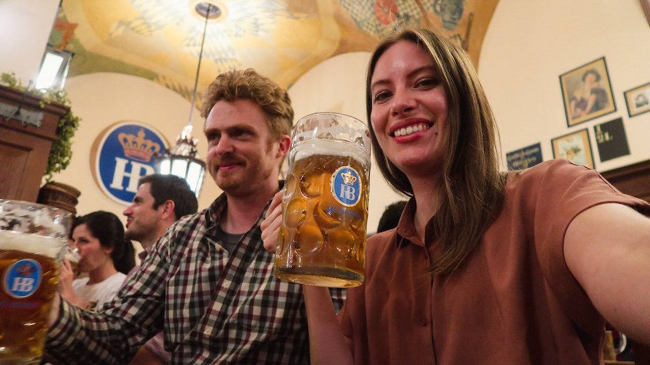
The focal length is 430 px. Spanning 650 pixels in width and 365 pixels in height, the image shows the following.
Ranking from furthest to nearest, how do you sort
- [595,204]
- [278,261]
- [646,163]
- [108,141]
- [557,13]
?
[108,141] → [557,13] → [646,163] → [278,261] → [595,204]

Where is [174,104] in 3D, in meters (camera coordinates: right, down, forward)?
(-2.67, -1.38, 7.63)

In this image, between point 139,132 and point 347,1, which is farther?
point 139,132

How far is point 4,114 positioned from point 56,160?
44 cm

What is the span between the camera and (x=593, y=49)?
3.43 meters

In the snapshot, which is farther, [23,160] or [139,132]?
[139,132]

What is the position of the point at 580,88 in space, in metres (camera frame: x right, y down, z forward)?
(2.03, -0.75, 3.43)

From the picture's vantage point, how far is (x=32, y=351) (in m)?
0.68

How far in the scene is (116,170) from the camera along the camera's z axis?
6770 mm

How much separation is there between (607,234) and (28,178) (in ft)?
11.0

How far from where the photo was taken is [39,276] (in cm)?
70

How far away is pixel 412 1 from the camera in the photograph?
15.6 ft

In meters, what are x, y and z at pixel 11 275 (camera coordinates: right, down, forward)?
(-0.48, 0.14, 0.66)

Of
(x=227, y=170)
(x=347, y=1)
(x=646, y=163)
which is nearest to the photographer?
(x=227, y=170)

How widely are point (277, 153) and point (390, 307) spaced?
912 mm

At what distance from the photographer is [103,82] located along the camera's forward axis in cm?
705

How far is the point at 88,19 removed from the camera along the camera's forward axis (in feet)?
20.4

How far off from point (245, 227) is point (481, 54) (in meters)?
3.79

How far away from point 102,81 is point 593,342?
306 inches

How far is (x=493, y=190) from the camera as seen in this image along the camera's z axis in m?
0.87

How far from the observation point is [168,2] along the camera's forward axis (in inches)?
237

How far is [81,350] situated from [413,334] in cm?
85

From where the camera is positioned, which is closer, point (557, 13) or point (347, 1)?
point (557, 13)
